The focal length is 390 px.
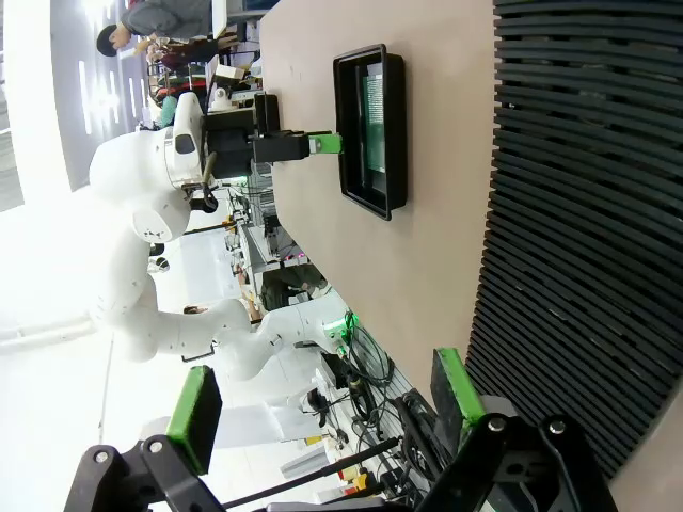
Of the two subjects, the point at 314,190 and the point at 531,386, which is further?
the point at 314,190

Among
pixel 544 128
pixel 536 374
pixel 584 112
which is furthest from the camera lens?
pixel 536 374

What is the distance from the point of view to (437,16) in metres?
0.29

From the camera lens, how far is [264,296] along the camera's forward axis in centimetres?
321.2

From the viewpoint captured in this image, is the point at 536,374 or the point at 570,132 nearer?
the point at 570,132

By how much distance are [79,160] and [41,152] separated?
624 millimetres

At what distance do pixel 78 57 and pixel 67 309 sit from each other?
9.670ft

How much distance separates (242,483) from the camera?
2.35 meters

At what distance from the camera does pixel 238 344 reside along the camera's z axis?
98.1 cm

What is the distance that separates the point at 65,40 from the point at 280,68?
4.04 meters

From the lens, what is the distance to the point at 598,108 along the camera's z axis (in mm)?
167

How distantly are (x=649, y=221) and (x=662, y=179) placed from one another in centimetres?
2.4

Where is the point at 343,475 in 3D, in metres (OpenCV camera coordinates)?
(0.001, 0.762, 1.248)

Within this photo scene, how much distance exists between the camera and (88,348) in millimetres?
3455

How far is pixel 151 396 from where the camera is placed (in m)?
3.07

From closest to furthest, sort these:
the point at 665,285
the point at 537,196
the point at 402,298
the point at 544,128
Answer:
1. the point at 665,285
2. the point at 544,128
3. the point at 537,196
4. the point at 402,298

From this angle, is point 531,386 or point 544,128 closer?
point 544,128

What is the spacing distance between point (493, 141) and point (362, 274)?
37.7cm

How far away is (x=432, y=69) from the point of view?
0.32m

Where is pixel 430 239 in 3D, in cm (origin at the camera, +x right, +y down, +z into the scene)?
(9.3, -2.6, 40.1)

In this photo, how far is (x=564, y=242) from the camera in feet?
0.71

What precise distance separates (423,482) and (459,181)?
790 mm

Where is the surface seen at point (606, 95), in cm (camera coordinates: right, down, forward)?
(14.6, -9.3, 16.3)
